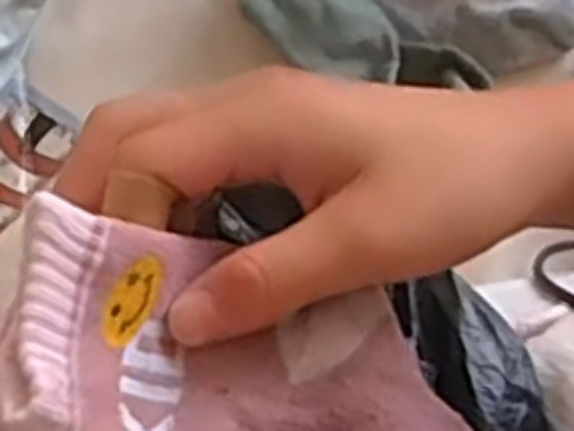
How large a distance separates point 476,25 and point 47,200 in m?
0.398

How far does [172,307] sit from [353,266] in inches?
1.85

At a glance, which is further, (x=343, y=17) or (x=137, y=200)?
(x=343, y=17)

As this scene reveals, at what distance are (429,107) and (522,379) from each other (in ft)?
0.544

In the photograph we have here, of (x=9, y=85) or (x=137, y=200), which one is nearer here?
(x=137, y=200)

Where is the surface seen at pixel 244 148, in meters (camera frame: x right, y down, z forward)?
(-0.011, -0.017, 0.300)

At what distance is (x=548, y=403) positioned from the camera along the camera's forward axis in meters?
0.459

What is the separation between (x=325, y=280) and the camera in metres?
0.295

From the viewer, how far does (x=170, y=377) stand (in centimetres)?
29.9

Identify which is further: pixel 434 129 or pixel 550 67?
pixel 550 67

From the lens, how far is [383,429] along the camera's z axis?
0.317 metres

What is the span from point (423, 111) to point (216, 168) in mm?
58

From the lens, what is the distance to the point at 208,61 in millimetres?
653

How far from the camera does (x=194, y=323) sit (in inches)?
11.68

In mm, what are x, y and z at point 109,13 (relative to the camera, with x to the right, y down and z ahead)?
(-97, -110, 647)

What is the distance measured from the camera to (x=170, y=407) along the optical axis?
0.297 metres

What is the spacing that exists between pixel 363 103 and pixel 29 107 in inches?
14.15

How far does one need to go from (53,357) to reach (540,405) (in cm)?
23.3

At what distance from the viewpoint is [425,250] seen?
30.0 cm

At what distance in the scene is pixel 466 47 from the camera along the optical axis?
633mm

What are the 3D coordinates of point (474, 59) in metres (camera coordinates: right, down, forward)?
(0.098, -0.081, 0.625)
